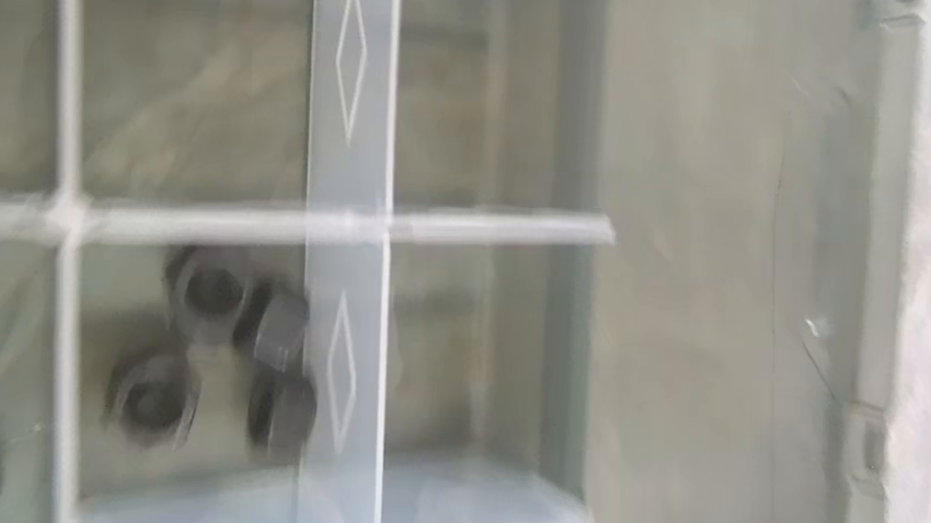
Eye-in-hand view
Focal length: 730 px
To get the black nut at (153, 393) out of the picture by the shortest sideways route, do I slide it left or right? left
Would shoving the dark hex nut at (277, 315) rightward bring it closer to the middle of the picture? yes
